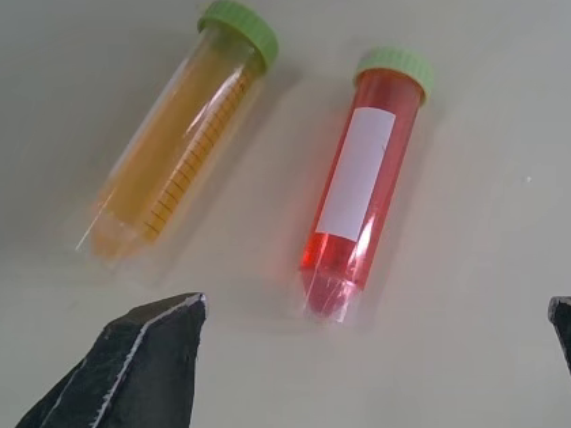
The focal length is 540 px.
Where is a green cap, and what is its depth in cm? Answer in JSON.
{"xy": [230, 14], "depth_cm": 22.4}
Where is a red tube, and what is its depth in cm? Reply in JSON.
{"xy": [344, 238], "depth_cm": 21.4}
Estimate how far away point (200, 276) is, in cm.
22.5
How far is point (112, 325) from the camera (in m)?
0.08
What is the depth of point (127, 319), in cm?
7.9
